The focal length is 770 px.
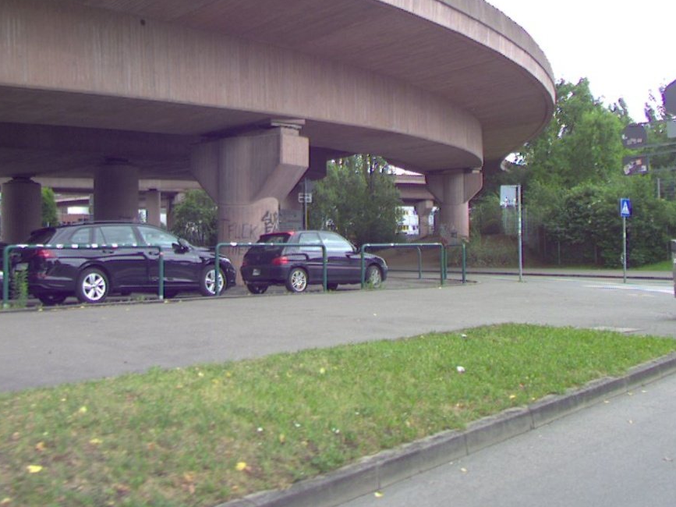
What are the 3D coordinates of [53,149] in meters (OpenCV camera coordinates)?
(-11.25, -3.98, 29.27)

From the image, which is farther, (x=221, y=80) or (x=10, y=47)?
(x=221, y=80)

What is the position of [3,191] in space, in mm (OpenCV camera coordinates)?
(-16404, -2909, 35966)

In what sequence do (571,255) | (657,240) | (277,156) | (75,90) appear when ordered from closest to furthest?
(75,90), (277,156), (657,240), (571,255)

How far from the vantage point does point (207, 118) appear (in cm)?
2317

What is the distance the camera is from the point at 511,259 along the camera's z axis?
5020cm

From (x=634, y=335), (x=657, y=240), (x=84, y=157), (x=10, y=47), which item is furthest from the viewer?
(x=657, y=240)

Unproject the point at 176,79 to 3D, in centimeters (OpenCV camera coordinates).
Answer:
(-416, -434, 1946)

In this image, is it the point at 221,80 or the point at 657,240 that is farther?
the point at 657,240

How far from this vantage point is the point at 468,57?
1145 inches

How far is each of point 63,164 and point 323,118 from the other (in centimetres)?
1582

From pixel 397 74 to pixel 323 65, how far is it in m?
5.58

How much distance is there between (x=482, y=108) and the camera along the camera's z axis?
42472 mm

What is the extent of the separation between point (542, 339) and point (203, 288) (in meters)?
7.45

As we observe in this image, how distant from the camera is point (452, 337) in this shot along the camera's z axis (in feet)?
30.2

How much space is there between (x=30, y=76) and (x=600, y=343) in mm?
12711

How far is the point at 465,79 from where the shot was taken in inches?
1314

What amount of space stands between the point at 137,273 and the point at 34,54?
601 cm

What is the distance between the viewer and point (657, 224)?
43298 mm

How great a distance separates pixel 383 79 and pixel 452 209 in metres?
27.4

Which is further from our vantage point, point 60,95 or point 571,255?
point 571,255

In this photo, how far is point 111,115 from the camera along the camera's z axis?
20884 millimetres

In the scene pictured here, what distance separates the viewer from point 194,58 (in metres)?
20.0
